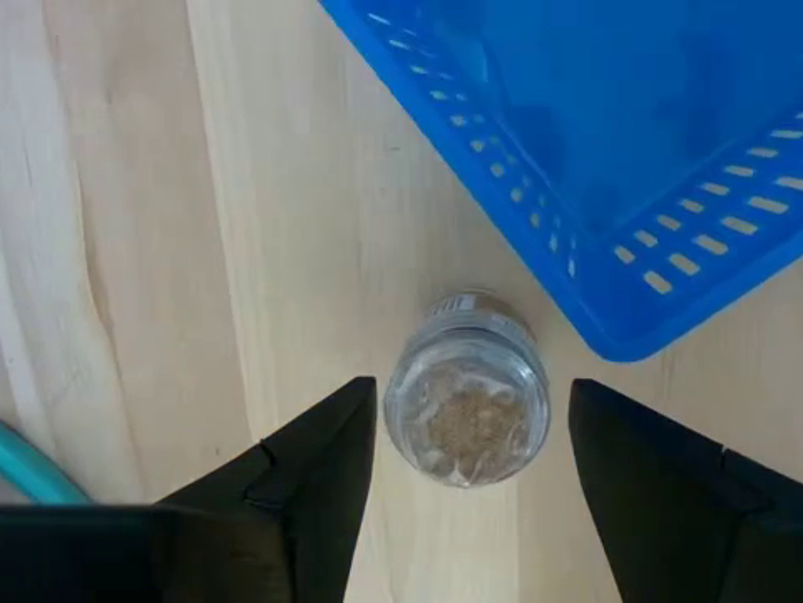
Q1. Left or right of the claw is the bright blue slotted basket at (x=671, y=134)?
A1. Right, as far as I can tell.

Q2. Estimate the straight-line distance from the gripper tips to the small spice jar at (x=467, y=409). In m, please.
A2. The small spice jar at (x=467, y=409) is 0.010 m away.

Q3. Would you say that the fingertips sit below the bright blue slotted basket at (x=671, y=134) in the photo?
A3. Yes.

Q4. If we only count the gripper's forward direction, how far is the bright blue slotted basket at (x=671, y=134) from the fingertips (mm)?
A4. 64 mm in the pointing direction.

